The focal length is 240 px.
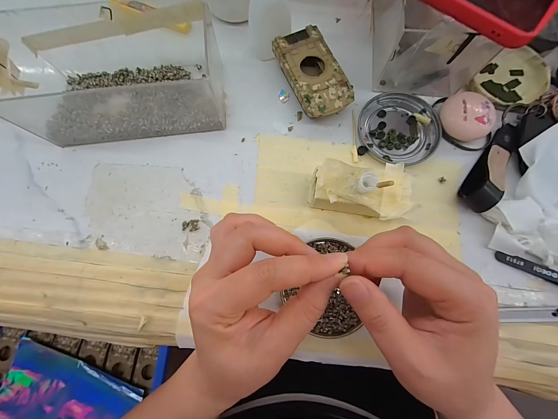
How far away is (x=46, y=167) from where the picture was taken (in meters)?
0.248

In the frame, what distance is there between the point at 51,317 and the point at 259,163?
9.01 inches

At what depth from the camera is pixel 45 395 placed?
44.2 cm

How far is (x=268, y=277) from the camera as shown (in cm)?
12.5

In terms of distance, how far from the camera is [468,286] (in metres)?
0.129

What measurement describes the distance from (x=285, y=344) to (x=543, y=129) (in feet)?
0.982

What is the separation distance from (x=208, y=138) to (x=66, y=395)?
0.546m

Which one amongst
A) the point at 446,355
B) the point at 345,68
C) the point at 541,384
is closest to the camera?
the point at 446,355

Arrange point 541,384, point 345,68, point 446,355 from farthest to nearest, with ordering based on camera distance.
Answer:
point 345,68 > point 541,384 > point 446,355

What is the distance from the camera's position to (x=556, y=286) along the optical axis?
0.690ft

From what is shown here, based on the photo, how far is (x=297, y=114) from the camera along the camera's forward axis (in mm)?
256

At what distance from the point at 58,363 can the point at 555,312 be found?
70.8 cm

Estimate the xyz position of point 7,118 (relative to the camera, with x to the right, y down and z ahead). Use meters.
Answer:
(-0.227, -0.076, 0.203)

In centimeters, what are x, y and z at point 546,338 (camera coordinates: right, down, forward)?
(21.9, 10.6, 20.0)

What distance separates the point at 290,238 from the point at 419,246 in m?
0.077

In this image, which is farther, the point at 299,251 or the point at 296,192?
the point at 296,192

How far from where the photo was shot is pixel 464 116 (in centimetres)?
22.8

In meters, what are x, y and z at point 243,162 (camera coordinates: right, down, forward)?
(-0.036, -0.047, 0.245)

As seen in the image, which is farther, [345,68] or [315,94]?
[345,68]

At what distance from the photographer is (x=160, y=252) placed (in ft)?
0.743

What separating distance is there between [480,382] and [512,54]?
330mm

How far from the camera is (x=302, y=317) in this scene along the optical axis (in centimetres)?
13.6

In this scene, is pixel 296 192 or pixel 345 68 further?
pixel 345 68
